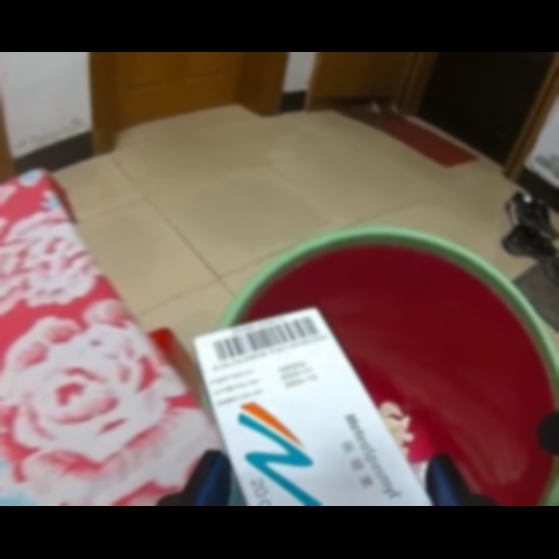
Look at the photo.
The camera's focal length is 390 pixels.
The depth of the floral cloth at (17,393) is fifteen centimetres.
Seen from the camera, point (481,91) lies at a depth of two hundred centimetres.
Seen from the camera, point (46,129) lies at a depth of one hundred thirty-one centimetres.
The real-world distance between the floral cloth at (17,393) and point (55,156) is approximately one hundred sixty-one centimetres.
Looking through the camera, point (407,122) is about two hundred thirty centimetres away.
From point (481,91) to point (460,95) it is fifteen centimetres.
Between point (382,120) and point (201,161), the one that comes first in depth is point (201,161).
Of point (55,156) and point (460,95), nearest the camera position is point (55,156).
